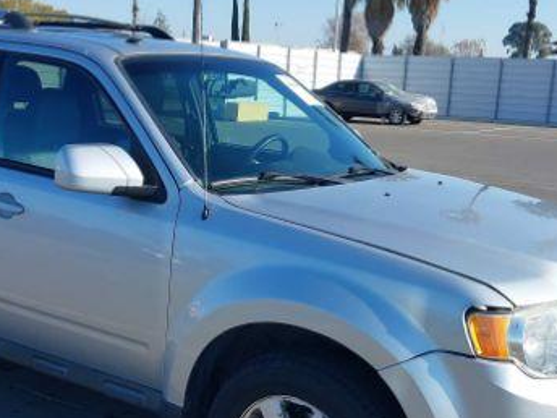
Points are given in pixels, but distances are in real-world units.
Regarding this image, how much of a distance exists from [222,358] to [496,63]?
37.4 meters

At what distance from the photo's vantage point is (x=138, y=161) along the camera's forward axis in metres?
3.49

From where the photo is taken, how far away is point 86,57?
12.3 feet

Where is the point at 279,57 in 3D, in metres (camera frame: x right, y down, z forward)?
(0.00, -6.23, 36.55)

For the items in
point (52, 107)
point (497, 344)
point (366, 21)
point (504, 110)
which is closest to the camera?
point (497, 344)

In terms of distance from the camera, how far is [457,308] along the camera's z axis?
2766mm

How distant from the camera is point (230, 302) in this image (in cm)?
315

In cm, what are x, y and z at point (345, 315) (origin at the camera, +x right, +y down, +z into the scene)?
(22, 35, 289)

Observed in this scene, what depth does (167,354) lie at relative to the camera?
3.40 metres

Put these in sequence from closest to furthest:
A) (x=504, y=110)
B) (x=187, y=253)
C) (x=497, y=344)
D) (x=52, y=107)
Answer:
1. (x=497, y=344)
2. (x=187, y=253)
3. (x=52, y=107)
4. (x=504, y=110)

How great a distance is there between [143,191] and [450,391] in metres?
1.39

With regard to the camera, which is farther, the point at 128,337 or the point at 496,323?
the point at 128,337

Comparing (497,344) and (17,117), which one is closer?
(497,344)

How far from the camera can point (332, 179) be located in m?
3.88

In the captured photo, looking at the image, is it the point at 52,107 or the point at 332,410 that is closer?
the point at 332,410

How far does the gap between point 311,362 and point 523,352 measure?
710mm

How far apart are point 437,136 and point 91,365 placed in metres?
23.4

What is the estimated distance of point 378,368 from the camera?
285 cm

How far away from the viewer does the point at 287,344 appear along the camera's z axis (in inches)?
127

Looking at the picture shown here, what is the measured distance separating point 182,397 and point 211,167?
3.08 ft

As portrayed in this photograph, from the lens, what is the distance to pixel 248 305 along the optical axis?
10.2 feet

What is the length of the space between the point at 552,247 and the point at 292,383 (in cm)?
108

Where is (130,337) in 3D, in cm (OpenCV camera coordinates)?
(-61, 53, 350)
